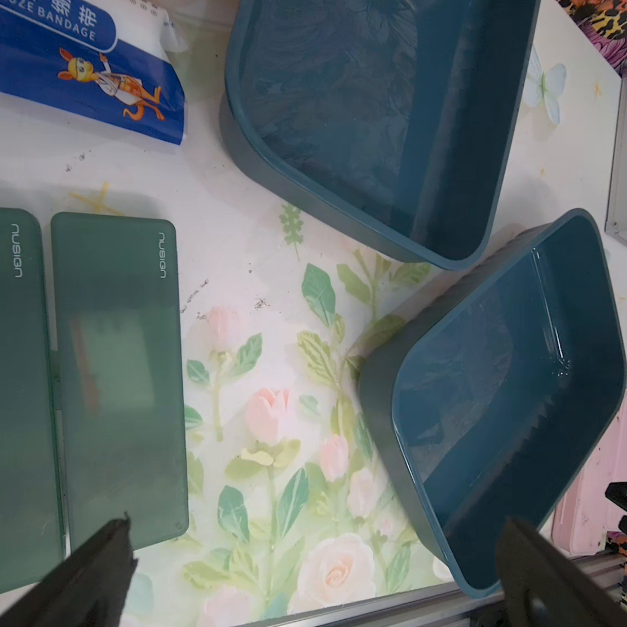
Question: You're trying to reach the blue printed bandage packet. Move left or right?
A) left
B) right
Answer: A

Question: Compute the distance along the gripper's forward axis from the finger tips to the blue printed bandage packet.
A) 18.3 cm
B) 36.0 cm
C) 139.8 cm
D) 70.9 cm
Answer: A

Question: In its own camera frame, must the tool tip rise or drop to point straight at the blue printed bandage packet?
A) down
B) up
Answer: B

